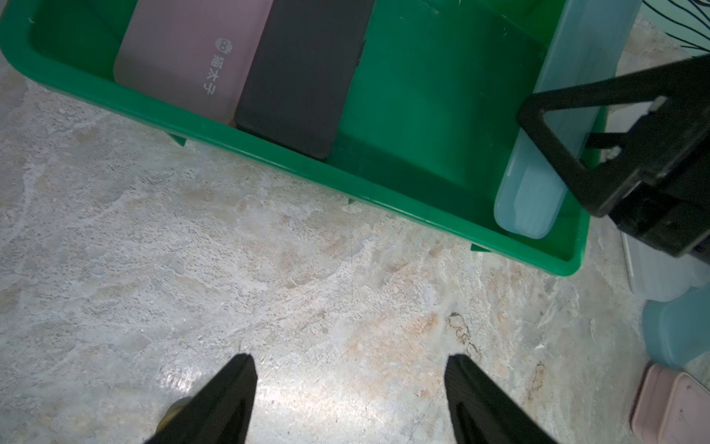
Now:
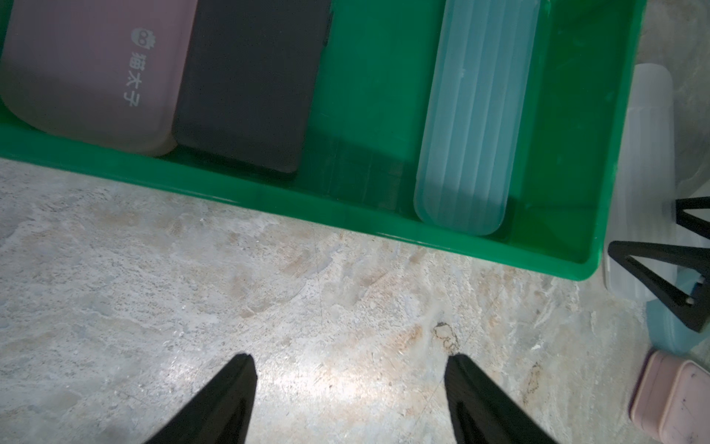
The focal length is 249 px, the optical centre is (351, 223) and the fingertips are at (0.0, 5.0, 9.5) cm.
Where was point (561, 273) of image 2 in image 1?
[548, 267]
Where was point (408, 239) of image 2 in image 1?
[419, 217]
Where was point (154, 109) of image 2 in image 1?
[224, 99]
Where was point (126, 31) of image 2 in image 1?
[212, 39]
